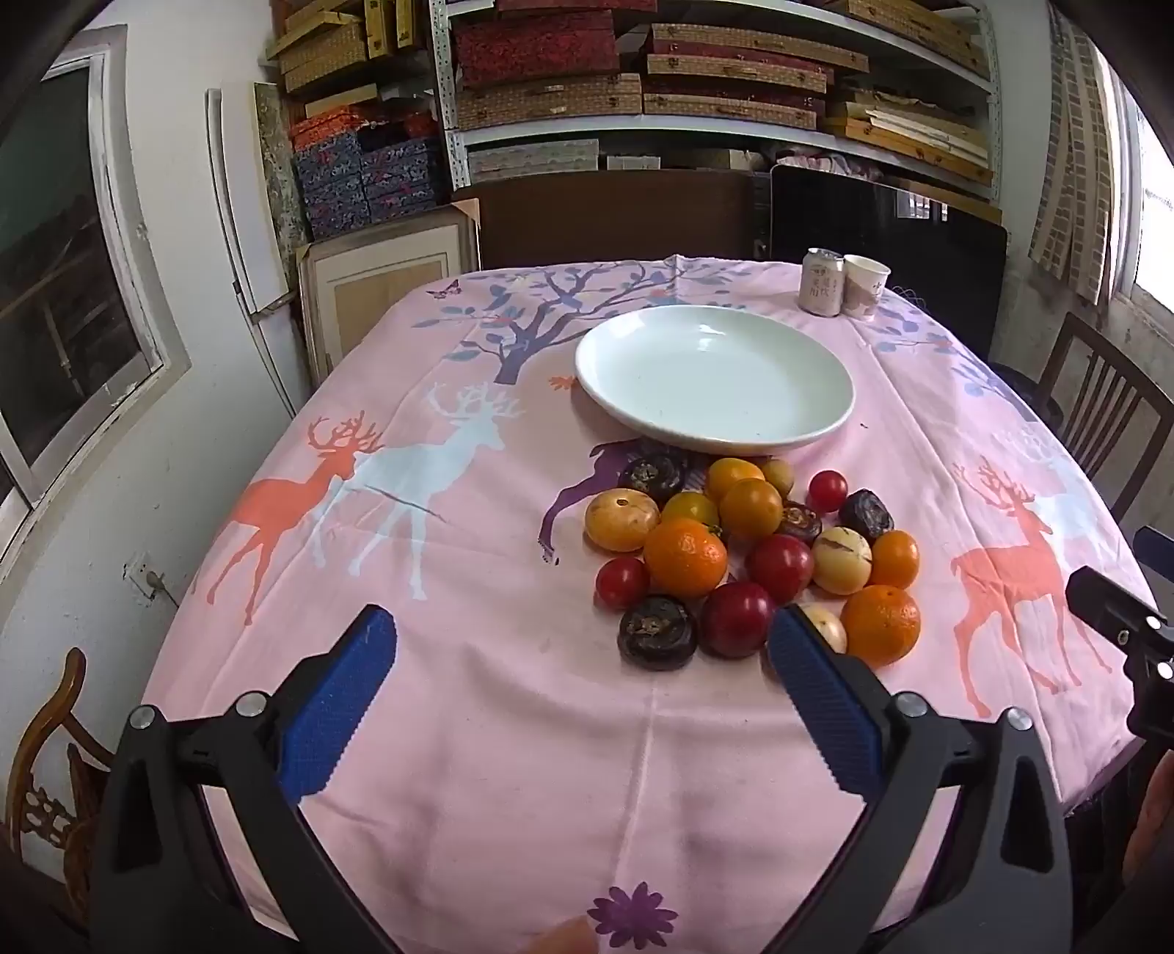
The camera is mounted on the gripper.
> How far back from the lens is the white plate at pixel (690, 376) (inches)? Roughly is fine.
16 inches
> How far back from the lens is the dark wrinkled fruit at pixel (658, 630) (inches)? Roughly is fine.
8 inches
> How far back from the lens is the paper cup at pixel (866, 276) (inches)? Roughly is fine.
19 inches
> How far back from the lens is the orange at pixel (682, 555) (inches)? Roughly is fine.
9 inches
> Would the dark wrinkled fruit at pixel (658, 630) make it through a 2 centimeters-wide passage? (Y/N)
N
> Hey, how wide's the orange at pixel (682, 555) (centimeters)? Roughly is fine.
4 centimeters
